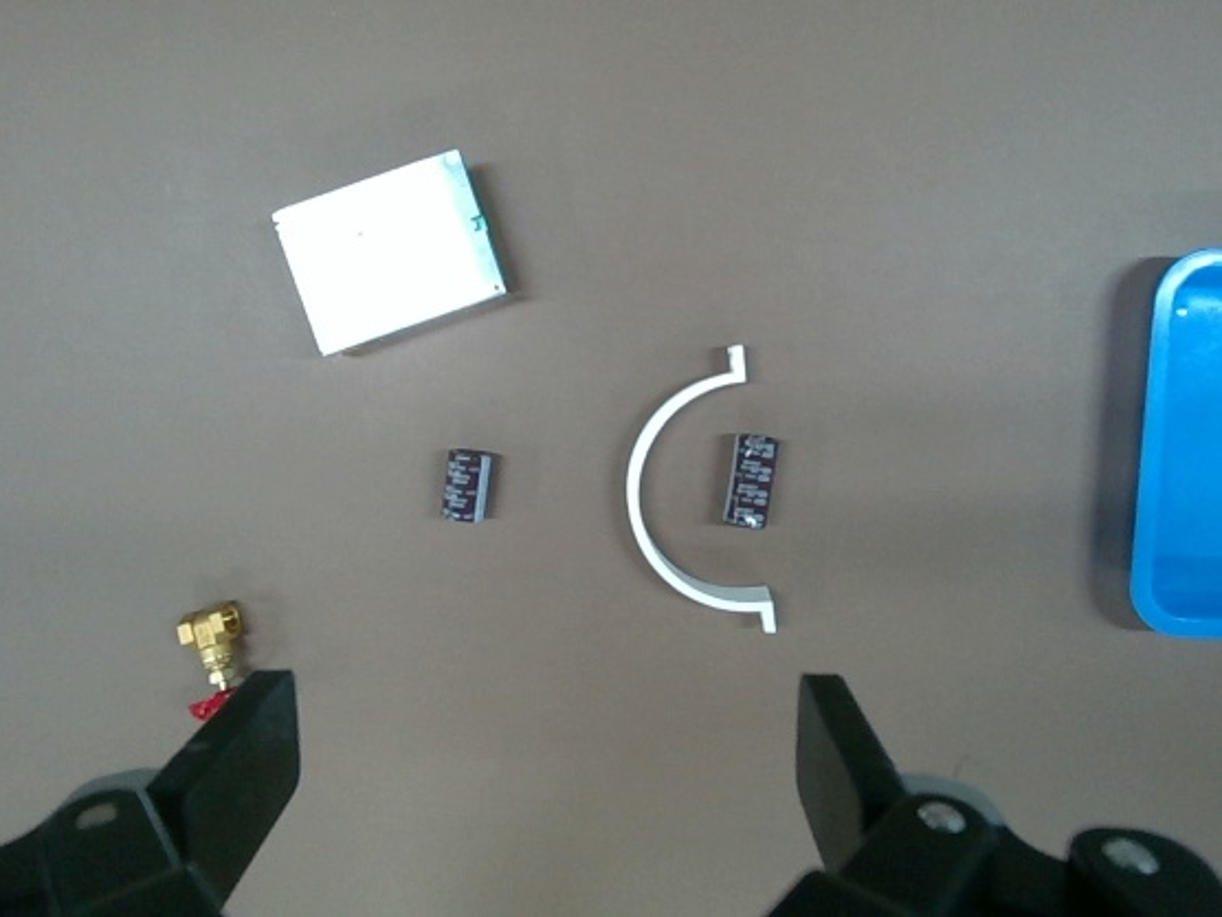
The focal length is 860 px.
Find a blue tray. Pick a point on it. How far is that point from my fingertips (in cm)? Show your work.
Where the fingertips would meet: pixel (546, 720), depth ~ 16.4 cm
Blue tray: pixel (1216, 504), depth ~ 59.9 cm
Forward = object depth - fingertip depth = 59.9 - 16.4 = 43.5 cm
Right of the fingertips ~ 44.8 cm
Down from the fingertips ~ 1.3 cm
Distance = sqrt(forward**2 + right**2 + down**2) = sqrt(43.5**2 + 44.8**2 + 1.3**2) = 62.5 cm
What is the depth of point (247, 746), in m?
0.13
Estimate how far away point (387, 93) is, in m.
0.58
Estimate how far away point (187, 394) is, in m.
0.60
